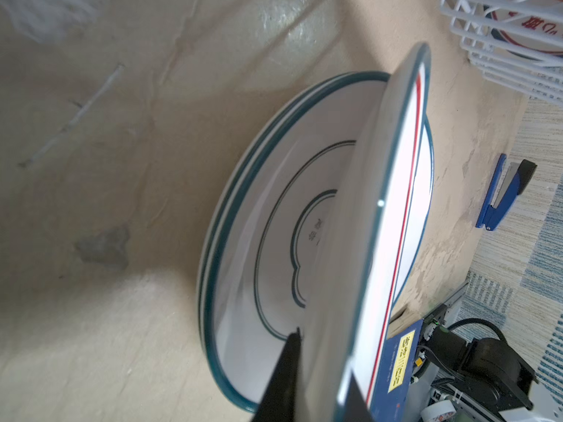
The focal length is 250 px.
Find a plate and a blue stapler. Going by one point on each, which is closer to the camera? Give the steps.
Plate: at (277, 199), depth ~ 11.3 cm
Blue stapler: at (518, 176), depth ~ 49.8 cm
Compare the depths: 11.3 < 49.8
Closer to the camera: plate
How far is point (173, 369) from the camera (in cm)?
12.6
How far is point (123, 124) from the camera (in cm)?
8.5
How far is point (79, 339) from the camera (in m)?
0.094
